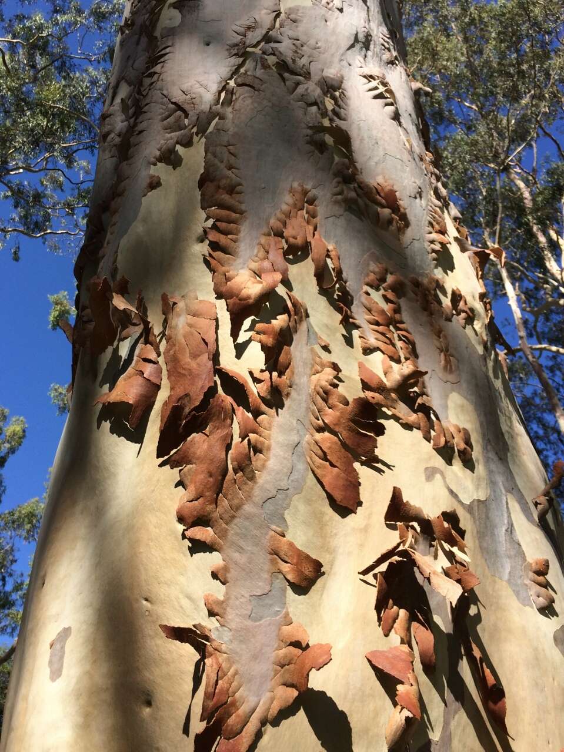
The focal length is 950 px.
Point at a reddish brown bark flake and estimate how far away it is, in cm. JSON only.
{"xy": [185, 364], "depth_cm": 135.3}
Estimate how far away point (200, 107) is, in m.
1.67
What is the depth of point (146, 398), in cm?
136.7
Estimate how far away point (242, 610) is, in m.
1.21
